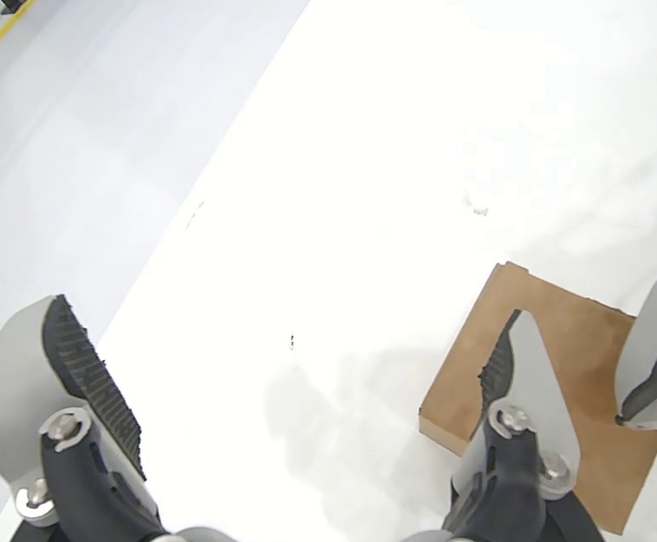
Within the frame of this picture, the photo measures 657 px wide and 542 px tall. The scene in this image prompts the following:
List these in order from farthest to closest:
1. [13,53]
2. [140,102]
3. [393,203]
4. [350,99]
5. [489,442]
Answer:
[13,53] > [140,102] > [350,99] > [393,203] > [489,442]

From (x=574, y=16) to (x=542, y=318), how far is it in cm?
32.5

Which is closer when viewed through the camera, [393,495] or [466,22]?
[393,495]

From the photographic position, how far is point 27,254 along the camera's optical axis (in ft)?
4.317

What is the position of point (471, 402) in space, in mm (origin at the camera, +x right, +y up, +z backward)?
(57, -52, -160)

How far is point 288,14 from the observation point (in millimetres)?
1604

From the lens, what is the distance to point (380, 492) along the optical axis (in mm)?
224

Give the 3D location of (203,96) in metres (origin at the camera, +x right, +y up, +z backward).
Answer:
(-0.454, 0.634, -1.496)

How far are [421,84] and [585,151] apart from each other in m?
0.140

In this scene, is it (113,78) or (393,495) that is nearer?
(393,495)

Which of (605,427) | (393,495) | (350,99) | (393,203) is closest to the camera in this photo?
(605,427)

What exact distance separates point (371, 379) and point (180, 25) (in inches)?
77.28

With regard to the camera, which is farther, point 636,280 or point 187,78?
point 187,78

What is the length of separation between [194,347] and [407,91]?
0.273 m

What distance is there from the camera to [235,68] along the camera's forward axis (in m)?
1.525

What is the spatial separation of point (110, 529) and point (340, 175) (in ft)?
0.984

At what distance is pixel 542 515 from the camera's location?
0.223 feet

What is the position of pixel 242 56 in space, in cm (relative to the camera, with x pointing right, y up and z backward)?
(-32.1, 80.2, -155.1)

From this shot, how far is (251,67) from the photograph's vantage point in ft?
4.958

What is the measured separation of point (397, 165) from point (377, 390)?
175 millimetres

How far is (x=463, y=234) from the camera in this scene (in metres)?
0.287

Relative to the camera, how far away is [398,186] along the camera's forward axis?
315mm

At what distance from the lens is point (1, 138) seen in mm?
1660
